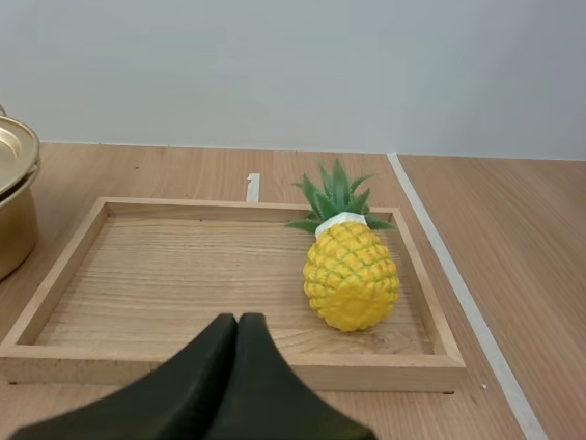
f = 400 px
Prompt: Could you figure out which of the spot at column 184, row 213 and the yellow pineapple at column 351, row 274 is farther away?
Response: The spot at column 184, row 213, by depth.

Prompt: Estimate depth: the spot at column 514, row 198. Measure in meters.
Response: Somewhere near 0.425 meters.

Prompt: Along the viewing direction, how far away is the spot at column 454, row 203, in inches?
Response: 16.2 inches.

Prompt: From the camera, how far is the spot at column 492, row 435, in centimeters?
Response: 21.7 centimeters.

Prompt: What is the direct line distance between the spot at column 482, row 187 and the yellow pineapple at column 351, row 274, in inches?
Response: It's about 11.1 inches.

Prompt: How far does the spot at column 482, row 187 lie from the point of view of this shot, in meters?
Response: Roughly 0.442 meters.

